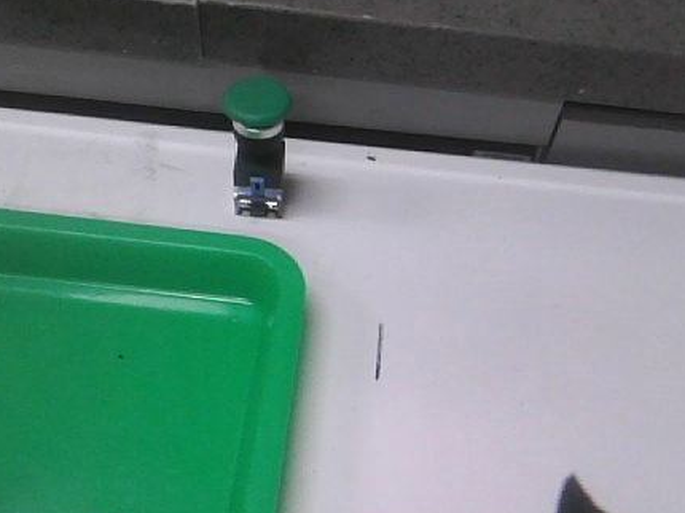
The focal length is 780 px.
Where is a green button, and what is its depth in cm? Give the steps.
Position in the image: (258, 102)
Opposite edges: (223, 102), (290, 102)
Apparent size = 290 - 223 = 67 px
Real size ~ 3.7 cm
Distance from the camera = focal length * real size / apparent size = 780 * 3.7 / 67 = 43.1 cm
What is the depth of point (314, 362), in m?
0.42
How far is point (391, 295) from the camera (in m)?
0.46
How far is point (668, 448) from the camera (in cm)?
40.9
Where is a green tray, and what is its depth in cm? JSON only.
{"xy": [42, 375], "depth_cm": 40.7}
